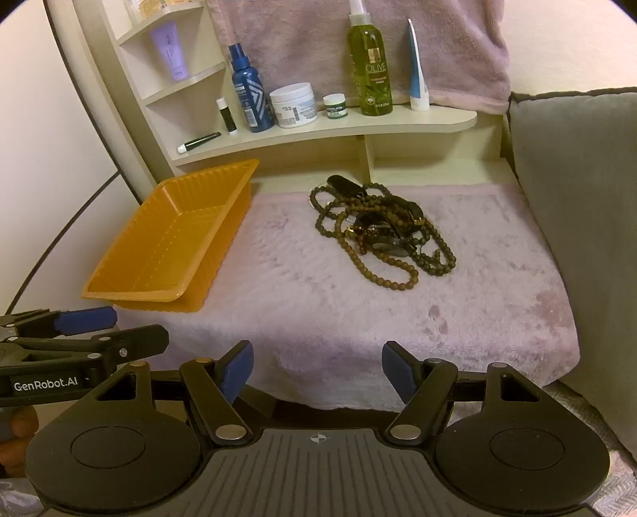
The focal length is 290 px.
- From this vantage point, how far off is the spot at (x=75, y=278)?
(A) 0.25 m
(B) 0.07 m
(C) 0.48 m
(D) 0.13 m
- (C) 0.48 m
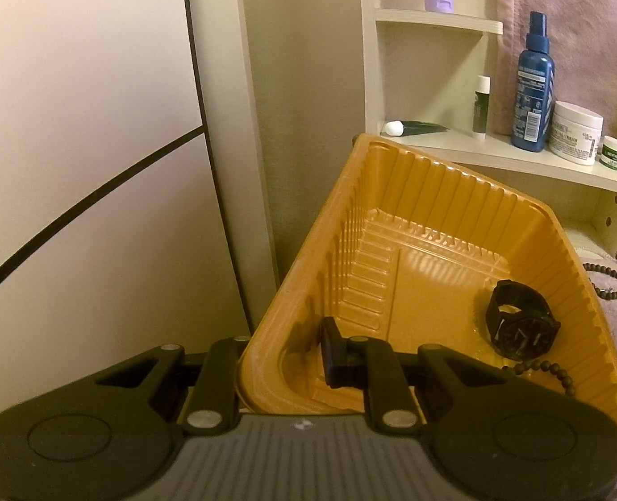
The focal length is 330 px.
- From this vantage point, how far off is the spot at (x=406, y=225)?
(A) 0.46 m
(B) 0.68 m
(C) 0.31 m
(D) 0.21 m
- (C) 0.31 m
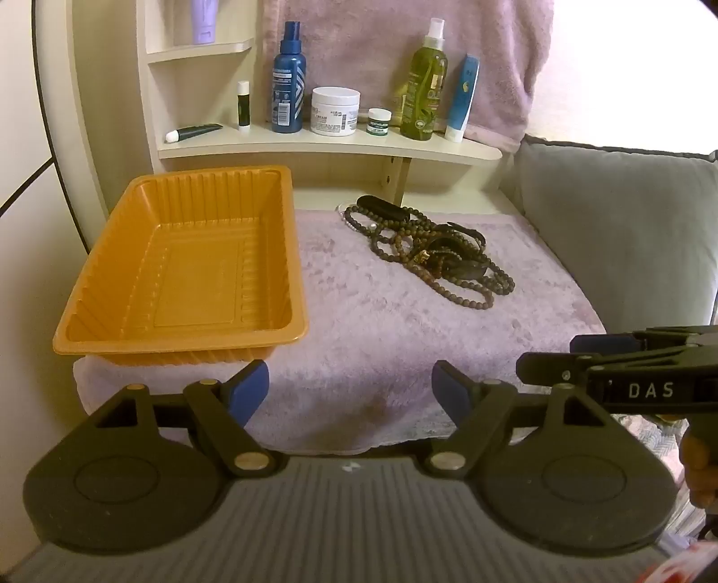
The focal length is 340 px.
- From this vantage point, how far off is the spot at (x=248, y=552)?
(A) 0.07 m
(B) 0.02 m
(C) 0.04 m
- (C) 0.04 m
